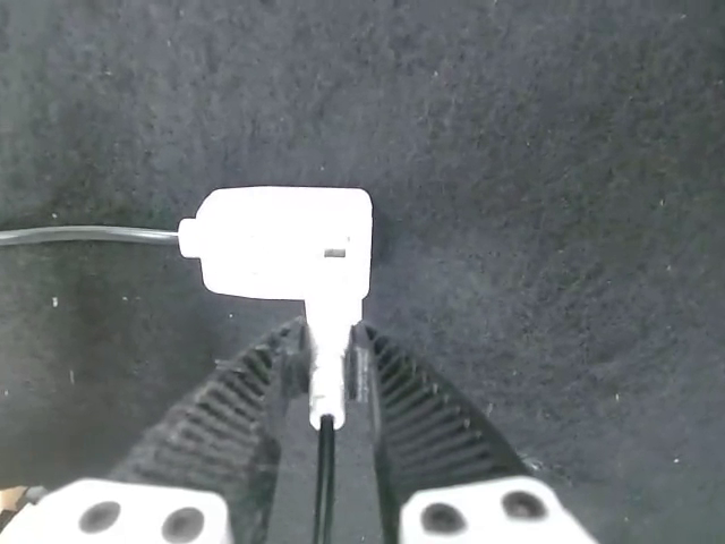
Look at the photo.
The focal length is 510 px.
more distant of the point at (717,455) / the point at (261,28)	the point at (717,455)
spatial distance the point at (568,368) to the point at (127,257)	15.3 centimetres
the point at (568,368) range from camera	18.0 centimetres
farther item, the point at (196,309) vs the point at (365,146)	the point at (196,309)
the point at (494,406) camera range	19.1 centimetres
